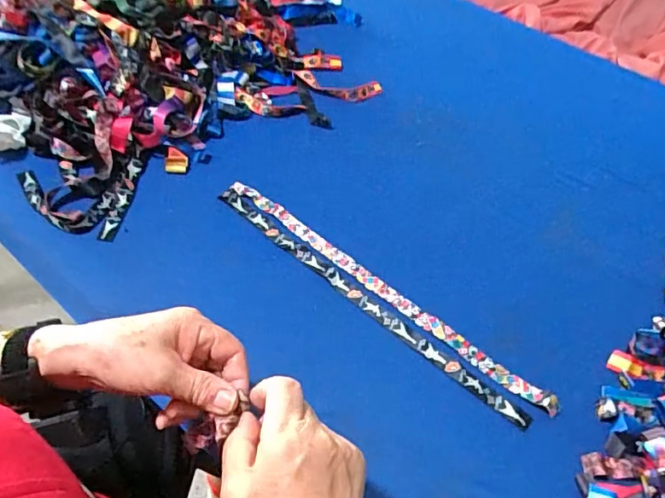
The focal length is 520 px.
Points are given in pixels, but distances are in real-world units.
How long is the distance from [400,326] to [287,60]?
0.517 meters

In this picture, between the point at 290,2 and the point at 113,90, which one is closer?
the point at 113,90

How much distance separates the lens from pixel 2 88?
0.684 metres

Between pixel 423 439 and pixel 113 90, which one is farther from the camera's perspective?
pixel 113 90

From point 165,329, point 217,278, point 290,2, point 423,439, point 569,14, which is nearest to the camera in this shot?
point 165,329

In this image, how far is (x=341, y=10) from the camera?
1.016 metres

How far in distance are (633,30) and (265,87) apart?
157.7 centimetres

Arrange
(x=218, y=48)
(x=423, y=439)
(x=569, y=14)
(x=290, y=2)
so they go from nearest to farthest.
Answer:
(x=423, y=439) → (x=218, y=48) → (x=290, y=2) → (x=569, y=14)

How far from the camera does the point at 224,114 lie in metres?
0.764

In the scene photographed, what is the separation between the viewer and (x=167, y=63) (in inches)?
30.00

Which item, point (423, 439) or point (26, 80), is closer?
point (423, 439)

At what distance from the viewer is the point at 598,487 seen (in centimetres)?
46.1

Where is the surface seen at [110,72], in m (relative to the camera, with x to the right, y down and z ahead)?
(-0.303, -0.241, 0.713)

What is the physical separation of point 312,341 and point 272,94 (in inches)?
16.86

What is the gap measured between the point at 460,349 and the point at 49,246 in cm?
47.0

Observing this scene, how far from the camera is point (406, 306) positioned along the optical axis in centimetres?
58.3

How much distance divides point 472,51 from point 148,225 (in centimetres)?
73.6

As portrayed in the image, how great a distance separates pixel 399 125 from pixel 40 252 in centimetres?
54.0

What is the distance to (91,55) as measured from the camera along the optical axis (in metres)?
0.711

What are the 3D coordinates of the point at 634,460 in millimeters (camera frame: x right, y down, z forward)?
(285, 200, 493)

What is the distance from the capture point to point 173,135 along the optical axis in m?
0.703

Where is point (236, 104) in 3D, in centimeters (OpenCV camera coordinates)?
(-14.3, -21.5, 77.4)

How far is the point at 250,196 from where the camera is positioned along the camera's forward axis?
0.671 m
